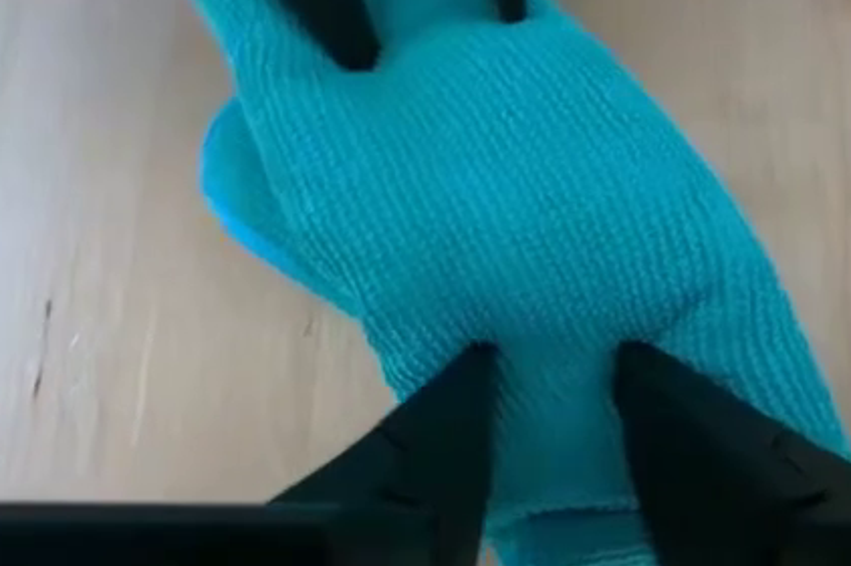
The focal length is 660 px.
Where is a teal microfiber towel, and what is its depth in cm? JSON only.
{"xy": [470, 184], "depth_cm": 10.1}
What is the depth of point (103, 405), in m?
0.126
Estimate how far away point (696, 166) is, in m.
0.101
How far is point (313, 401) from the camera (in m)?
0.117
